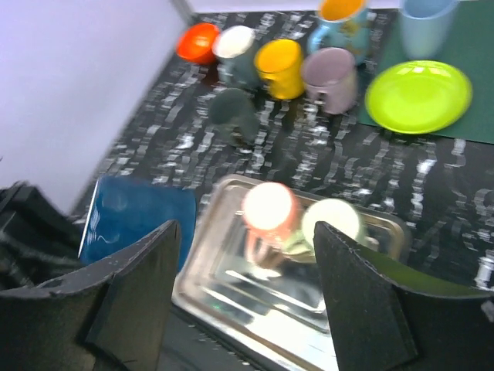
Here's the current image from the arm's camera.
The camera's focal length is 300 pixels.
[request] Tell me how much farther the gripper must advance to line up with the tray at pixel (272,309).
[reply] 7.7 cm
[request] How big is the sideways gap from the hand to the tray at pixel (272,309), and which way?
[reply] right: 3.6 cm
